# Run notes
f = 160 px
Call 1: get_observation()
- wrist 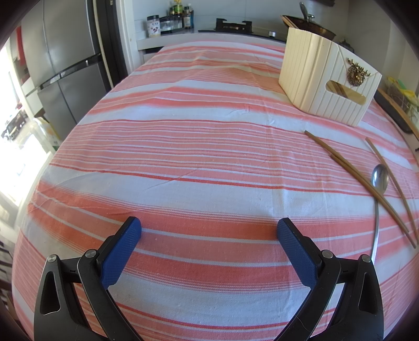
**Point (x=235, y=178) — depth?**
about 5.2 inches

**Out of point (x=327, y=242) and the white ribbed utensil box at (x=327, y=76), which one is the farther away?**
the white ribbed utensil box at (x=327, y=76)

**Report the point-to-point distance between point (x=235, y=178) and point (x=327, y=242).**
about 3.8 inches

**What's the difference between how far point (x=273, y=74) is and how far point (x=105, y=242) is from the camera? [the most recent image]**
about 8.4 inches

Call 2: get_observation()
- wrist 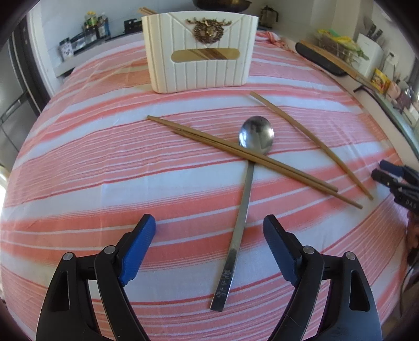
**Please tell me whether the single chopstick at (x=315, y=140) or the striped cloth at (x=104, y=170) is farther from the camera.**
the single chopstick

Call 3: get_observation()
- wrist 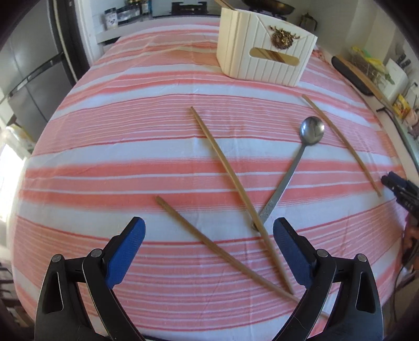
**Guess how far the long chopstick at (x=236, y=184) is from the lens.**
about 5.9 inches

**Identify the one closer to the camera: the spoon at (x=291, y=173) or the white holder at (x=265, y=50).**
the spoon

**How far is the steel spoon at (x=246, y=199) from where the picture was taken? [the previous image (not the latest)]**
about 5.1 inches

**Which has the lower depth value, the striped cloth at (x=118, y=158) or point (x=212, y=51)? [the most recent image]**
the striped cloth at (x=118, y=158)

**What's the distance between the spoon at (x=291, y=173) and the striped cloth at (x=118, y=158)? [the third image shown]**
about 7.4 inches

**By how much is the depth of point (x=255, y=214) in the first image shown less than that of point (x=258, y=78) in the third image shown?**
5.0 inches

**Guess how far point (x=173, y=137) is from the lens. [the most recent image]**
about 6.7 inches

